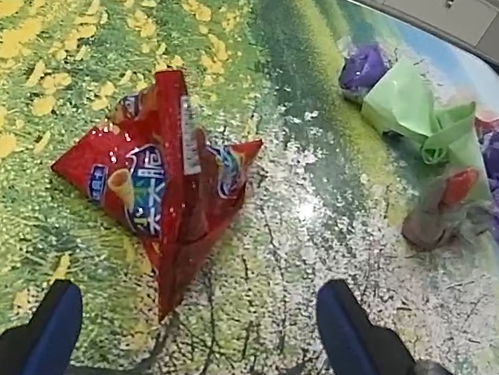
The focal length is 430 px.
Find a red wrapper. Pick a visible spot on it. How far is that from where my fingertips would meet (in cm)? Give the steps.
Where the fingertips would meet: pixel (199, 284), depth: about 13.1 cm
Red wrapper: pixel (145, 166), depth: about 15.5 cm
Ahead = object depth - fingertip depth = 15.5 - 13.1 = 2.4 cm
Right of the fingertips: about -1.9 cm
Down from the fingertips: about -3.7 cm
Straight-line distance = sqrt(ahead^2 + right^2 + down^2) = sqrt(2.4^2 + (-1.9)^2 + (-3.7)^2) = 4.8 cm
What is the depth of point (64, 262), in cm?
15.7
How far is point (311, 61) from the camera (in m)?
0.308
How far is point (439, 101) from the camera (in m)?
0.338
